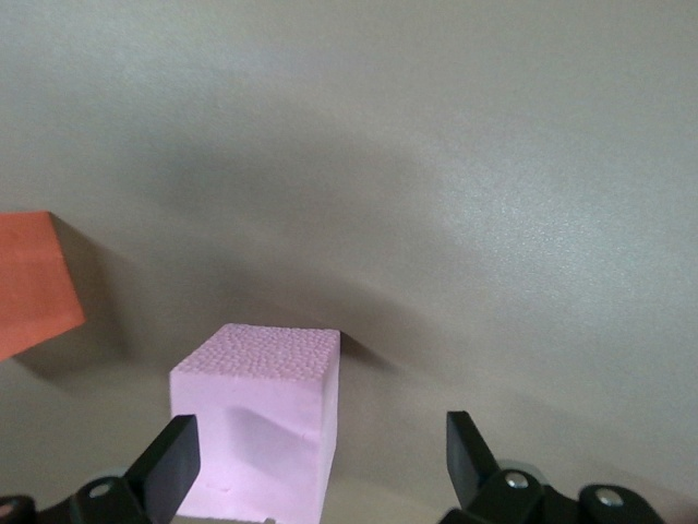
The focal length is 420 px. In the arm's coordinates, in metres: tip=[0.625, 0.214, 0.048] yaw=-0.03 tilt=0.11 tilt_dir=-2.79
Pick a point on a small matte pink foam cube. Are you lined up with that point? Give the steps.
Small matte pink foam cube: at (257, 386)
Spot straight below the gripper: (324, 416)
Offset right in the picture ≈ -0.026 m
Offset up in the picture ≈ 0.012 m
Picture right, in the arm's axes = (cos(yaw), sin(yaw)) = (cos(-0.03), sin(-0.03)) = (1.000, -0.030)
Picture up, in the arm's axes = (-sin(yaw), cos(yaw)) = (0.030, 1.000)
Move = offset right * picture right + offset up * picture up = -0.026 * (1.000, -0.030) + 0.012 * (0.030, 1.000) = (-0.026, 0.013) m
Goal = tip + move = (0.625, 0.214) + (-0.026, 0.013) = (0.599, 0.227) m
Length of the move = sqrt((-0.026)^2 + 0.013^2) = 0.029 m
Lined up (within 0.02 m)? 0.029 >= 0.02, so no
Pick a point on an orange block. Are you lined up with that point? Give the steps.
Orange block: at (39, 306)
Spot straight below the gripper: (324, 416)
Offset right in the picture ≈ -0.142 m
Offset up in the picture ≈ 0.035 m
Picture right, in the arm's axes = (cos(yaw), sin(yaw)) = (cos(-0.03), sin(-0.03)) = (1.000, -0.030)
Picture up, in the arm's axes = (-sin(yaw), cos(yaw)) = (0.030, 1.000)
Move = offset right * picture right + offset up * picture up = -0.142 * (1.000, -0.030) + 0.035 * (0.030, 1.000) = (-0.141, 0.039) m
Goal = tip + move = (0.625, 0.214) + (-0.141, 0.039) = (0.484, 0.253) m
Length of the move = sqrt((-0.141)^2 + 0.039^2) = 0.146 m
Lined up (within 0.02 m)? 0.146 >= 0.02, so no
